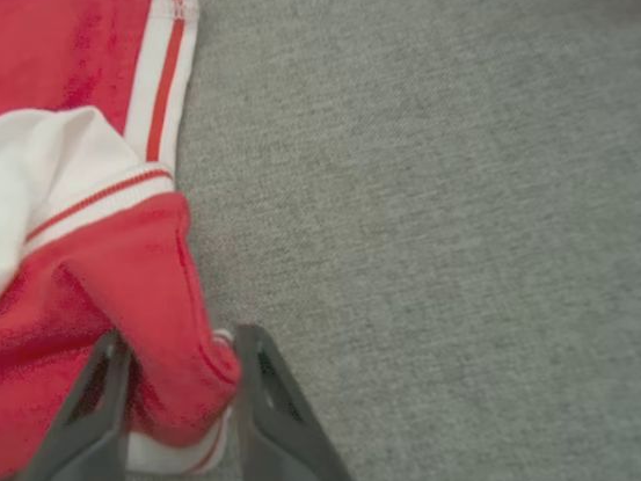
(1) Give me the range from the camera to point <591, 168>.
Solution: About 145 mm
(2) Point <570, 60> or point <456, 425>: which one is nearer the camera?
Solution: Point <456, 425>
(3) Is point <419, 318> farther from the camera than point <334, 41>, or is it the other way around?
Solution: Point <334, 41>
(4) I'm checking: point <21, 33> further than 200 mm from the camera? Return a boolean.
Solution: False
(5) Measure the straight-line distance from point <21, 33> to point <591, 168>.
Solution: About 156 mm
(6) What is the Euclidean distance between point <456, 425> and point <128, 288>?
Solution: About 67 mm
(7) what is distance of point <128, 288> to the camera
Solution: About 95 mm
